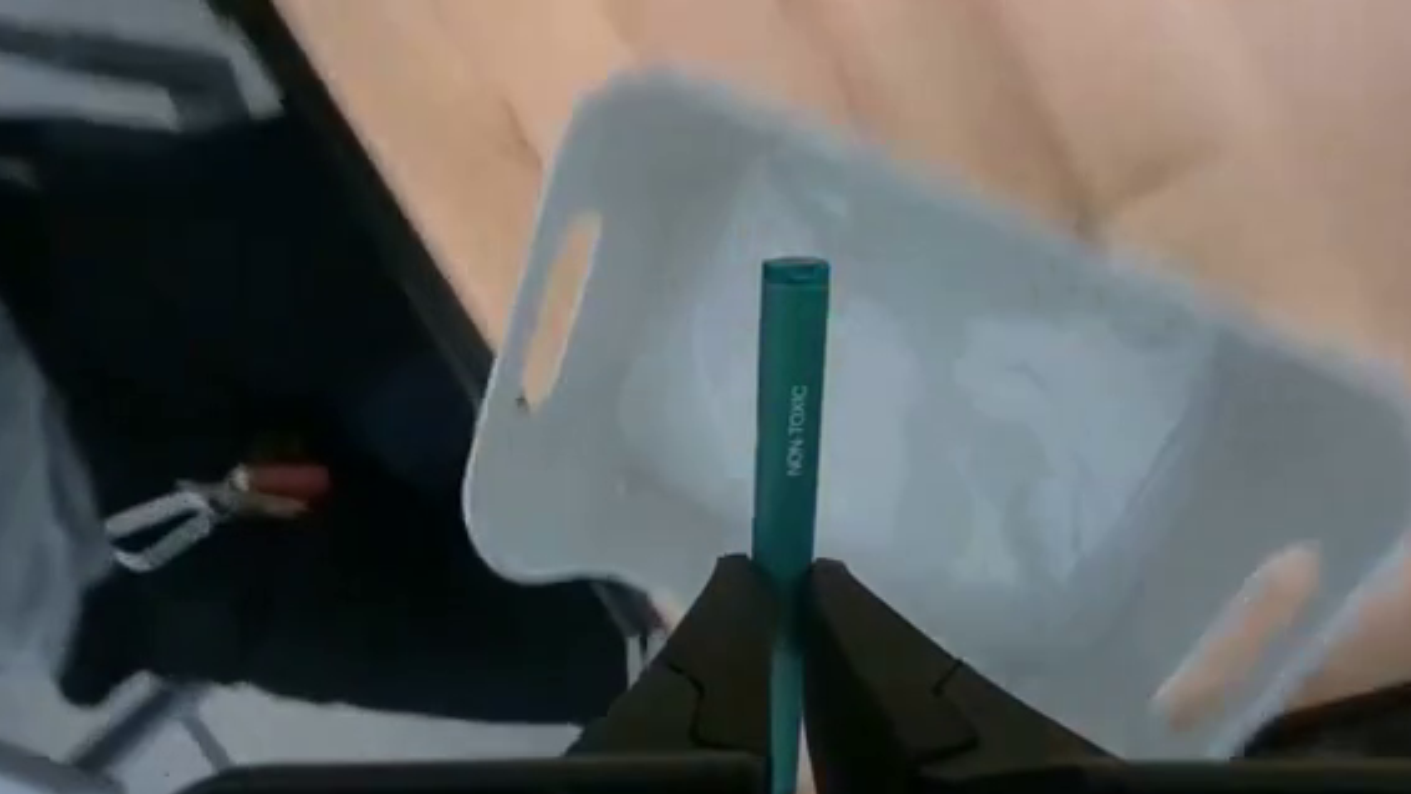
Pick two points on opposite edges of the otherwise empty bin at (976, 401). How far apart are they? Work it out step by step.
Physical span ≈ 19.7 cm
Opposite edges: (516, 305), (1386, 556)
Apparent span = sqrt((1386 - 516)^2 + (556 - 305)^2) = 905 px
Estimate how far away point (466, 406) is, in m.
0.310
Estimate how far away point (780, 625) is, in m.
0.097
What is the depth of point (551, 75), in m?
0.259
